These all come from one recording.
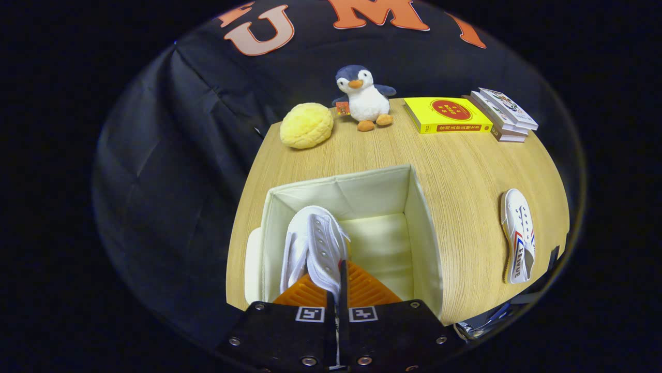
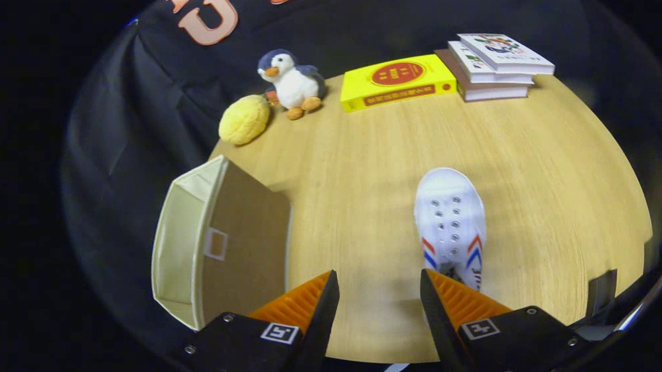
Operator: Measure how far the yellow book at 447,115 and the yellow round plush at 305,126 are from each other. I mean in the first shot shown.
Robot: 41 centimeters.
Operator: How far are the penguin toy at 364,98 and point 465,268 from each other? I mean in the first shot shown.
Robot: 52 centimeters.
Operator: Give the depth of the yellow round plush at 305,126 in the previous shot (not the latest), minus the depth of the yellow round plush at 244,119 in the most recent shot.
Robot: -14 centimeters.
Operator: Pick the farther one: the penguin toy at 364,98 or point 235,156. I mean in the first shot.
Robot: Point 235,156.
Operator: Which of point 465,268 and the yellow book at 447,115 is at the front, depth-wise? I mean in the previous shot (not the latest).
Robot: Point 465,268.
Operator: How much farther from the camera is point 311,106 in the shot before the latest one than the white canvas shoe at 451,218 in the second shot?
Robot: 21 centimeters.
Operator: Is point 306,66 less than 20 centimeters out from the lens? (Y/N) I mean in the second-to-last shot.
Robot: N.
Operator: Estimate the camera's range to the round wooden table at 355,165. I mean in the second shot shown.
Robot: 38 centimeters.
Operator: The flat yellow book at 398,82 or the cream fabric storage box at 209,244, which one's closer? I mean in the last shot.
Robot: The cream fabric storage box.
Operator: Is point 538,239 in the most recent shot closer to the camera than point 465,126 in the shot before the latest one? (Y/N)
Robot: Y.
